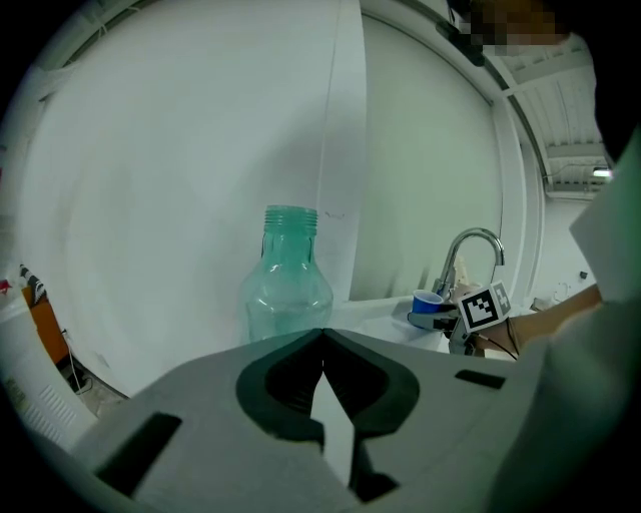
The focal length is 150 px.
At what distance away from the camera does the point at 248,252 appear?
28.1 centimetres

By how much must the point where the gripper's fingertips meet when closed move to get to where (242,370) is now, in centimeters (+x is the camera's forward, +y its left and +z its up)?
(-5.5, 4.4, 0.1)

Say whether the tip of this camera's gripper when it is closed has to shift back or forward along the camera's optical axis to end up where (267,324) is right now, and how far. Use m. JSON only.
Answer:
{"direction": "forward", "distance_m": 0.050}

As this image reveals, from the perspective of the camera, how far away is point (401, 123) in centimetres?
43.6

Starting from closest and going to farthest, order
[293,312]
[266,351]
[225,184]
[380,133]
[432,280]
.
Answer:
[266,351] < [293,312] < [225,184] < [380,133] < [432,280]

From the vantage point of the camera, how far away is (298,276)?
0.169 meters

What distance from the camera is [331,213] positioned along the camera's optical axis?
300mm

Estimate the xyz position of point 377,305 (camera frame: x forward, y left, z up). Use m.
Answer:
(0.354, -0.140, -0.125)

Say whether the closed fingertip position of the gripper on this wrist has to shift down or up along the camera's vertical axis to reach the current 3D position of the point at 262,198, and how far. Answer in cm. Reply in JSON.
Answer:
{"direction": "up", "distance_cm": 16.1}

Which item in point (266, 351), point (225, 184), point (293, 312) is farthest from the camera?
point (225, 184)

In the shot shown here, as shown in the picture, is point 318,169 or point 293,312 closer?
point 293,312

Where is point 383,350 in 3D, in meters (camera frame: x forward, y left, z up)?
(0.073, -0.035, -0.054)

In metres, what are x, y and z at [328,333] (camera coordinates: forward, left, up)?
(0.097, -0.005, -0.054)

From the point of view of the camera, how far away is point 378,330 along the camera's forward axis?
30.7 centimetres

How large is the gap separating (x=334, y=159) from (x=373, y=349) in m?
0.325

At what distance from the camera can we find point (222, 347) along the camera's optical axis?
0.297m

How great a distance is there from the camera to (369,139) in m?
0.421

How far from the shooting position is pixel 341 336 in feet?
0.307

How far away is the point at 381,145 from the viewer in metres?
0.434

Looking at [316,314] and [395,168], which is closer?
[316,314]

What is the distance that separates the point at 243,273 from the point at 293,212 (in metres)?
0.196

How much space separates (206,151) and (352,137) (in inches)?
12.07

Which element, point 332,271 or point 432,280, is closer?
point 332,271

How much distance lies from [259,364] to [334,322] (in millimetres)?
273

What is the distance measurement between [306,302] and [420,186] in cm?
60.7

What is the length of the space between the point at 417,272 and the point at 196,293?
71.9cm

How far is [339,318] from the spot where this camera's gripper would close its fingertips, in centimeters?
22.6
